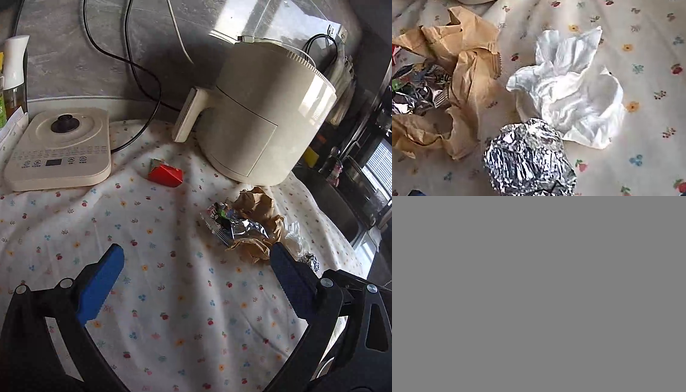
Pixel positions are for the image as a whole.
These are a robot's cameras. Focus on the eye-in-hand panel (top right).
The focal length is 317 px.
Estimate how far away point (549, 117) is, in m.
0.18
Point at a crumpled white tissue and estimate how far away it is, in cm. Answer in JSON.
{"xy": [571, 92], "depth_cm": 18.3}
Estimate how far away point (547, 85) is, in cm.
18.0
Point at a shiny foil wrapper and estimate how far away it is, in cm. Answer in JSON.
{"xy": [412, 92], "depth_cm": 21.1}
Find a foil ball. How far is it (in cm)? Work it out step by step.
Position in the image: (530, 172)
Opposite edges: (491, 182), (565, 154)
Span in the image = sqrt((565 - 491)**2 + (182 - 154)**2) = 79 px
True span ~ 3.9 cm
Depth = focal length * true span / span in the image = 317 * 3.9 / 79 = 15.6 cm
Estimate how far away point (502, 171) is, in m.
0.15
